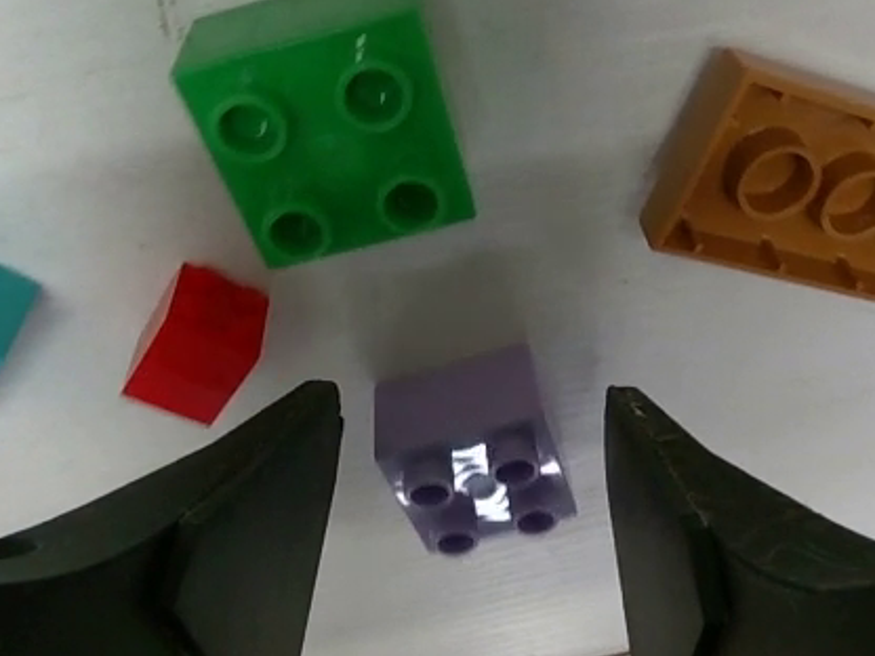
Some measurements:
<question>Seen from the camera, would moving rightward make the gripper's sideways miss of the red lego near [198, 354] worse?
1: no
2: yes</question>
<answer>2</answer>
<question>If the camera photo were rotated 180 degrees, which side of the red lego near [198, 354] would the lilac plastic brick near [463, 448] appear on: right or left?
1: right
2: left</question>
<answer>2</answer>
